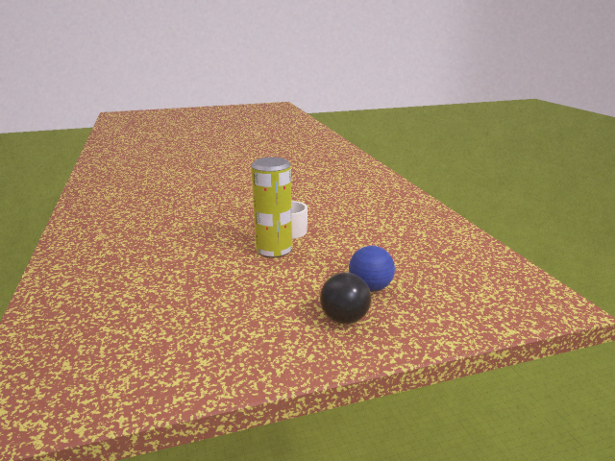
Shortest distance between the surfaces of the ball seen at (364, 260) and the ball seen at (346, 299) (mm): 18
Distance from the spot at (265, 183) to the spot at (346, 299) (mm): 203
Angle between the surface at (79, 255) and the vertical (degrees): 90
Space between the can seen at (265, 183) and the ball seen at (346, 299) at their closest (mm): 136
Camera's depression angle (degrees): 25
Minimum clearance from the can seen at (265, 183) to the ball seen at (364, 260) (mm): 109
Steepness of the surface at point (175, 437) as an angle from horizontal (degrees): 90
